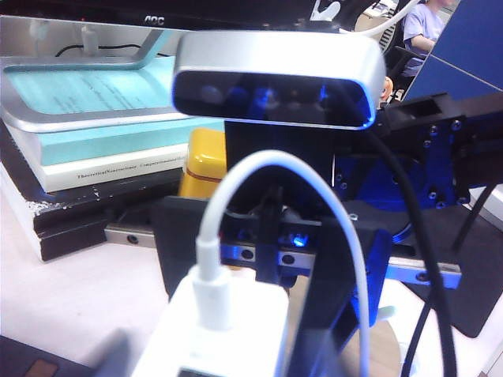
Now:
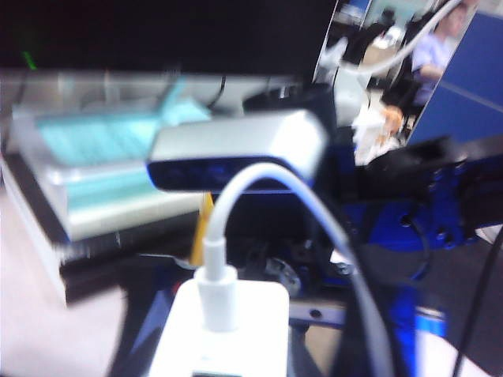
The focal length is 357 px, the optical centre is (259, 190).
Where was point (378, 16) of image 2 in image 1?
out of view
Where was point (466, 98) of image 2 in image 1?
[455, 70]
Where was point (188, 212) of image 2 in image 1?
[170, 168]
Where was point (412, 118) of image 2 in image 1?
[401, 89]
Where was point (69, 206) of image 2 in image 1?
[43, 156]
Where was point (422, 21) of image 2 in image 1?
out of view
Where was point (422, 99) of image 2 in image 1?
[413, 70]
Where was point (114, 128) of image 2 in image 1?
[93, 78]
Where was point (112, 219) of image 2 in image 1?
[90, 171]
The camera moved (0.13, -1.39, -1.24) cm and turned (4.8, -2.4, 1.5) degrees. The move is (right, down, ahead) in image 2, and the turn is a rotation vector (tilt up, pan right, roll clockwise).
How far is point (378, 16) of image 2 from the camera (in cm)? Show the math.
In image 1: out of view, so can't triangulate
Depth by eye ≈ 372.3 cm
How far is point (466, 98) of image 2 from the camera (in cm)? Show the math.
In image 1: (455, 70)
Lens distortion: small
Without the rotation = (455, 70) rotated by (-4.8, 2.4, -1.5) degrees = (467, 95)
Parallax in y = 95 - 98 = -3 px, too small to triangulate
Depth by eye ≈ 235.9 cm
